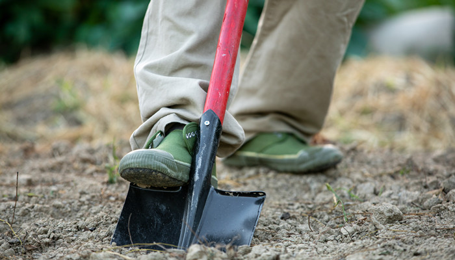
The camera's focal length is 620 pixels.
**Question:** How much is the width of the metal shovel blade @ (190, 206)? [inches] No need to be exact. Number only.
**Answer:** 9

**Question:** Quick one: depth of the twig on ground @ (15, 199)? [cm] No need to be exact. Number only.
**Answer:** 96

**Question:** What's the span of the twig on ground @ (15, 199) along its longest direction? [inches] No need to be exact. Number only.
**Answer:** 3

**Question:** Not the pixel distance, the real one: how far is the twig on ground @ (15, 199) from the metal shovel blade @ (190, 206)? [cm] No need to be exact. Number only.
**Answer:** 28

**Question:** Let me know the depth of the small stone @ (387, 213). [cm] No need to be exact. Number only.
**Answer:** 90

